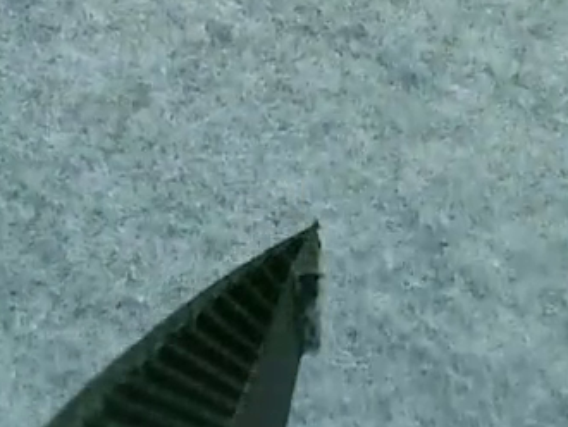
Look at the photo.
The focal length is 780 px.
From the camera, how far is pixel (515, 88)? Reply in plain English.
The camera depth at pixel (515, 88) is 20.1 centimetres.

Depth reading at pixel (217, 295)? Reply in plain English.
From the viewpoint of this photo, pixel (217, 295) is 11.6 centimetres away.

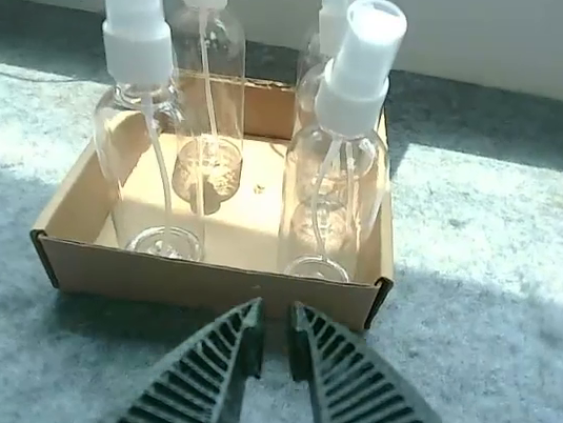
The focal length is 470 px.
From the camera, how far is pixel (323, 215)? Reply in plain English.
The camera depth at pixel (323, 215) is 19.1 centimetres.

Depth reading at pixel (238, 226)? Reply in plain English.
From the viewpoint of this photo, pixel (238, 226) is 26.8 centimetres away.

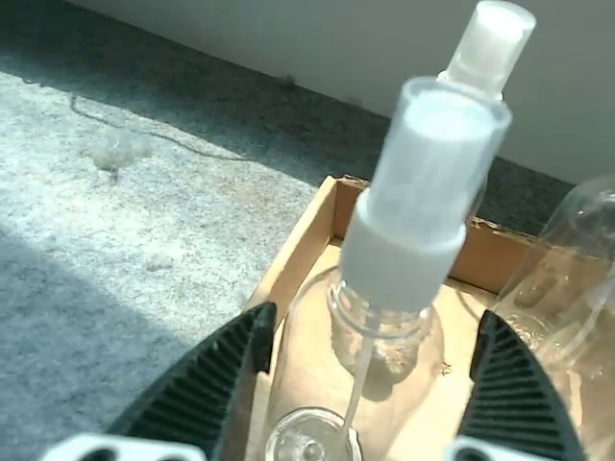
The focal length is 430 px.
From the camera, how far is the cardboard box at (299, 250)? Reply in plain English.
The camera depth at the cardboard box at (299, 250) is 19.5 centimetres.

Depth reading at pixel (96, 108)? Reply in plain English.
From the viewpoint of this photo, pixel (96, 108) is 31.7 centimetres away.

